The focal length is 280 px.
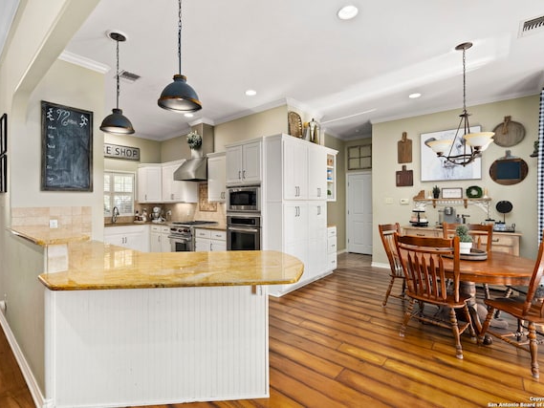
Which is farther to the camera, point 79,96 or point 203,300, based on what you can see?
point 79,96

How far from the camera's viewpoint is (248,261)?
185cm

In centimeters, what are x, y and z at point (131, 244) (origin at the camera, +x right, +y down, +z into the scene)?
(-292, 83, 573)

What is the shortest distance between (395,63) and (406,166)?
2.42m

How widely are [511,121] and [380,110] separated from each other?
191 cm

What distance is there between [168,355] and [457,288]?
2.33 meters

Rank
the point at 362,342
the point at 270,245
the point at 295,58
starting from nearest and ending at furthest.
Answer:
the point at 362,342, the point at 295,58, the point at 270,245

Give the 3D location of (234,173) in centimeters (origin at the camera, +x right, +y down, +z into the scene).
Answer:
(-60, -49, 449)

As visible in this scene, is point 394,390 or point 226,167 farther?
point 226,167

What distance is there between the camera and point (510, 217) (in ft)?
14.7

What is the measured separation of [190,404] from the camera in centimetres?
177

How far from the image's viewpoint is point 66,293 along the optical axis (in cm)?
160

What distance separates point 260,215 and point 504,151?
397cm

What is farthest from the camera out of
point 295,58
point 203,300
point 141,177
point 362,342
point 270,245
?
point 141,177

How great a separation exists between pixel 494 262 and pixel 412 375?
1402 millimetres

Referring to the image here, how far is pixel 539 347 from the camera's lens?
2607mm

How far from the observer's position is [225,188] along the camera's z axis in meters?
4.94

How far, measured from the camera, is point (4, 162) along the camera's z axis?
2.79 meters

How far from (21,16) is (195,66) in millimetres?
1636

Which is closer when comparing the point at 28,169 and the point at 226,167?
the point at 28,169

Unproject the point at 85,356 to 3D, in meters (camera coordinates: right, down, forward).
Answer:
(-1.12, 0.92, 1.65)

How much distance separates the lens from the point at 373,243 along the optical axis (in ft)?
18.8

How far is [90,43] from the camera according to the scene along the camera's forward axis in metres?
2.84
